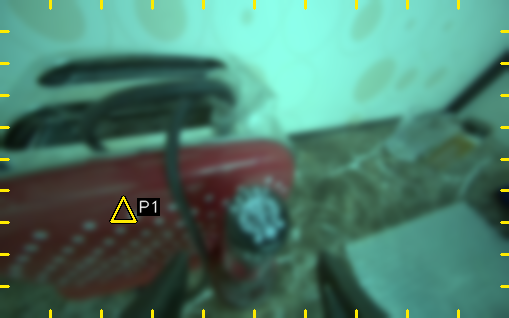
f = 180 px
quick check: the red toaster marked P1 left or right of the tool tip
left
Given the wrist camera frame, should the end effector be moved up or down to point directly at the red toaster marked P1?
up
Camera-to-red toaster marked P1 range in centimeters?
approx. 10.9 cm
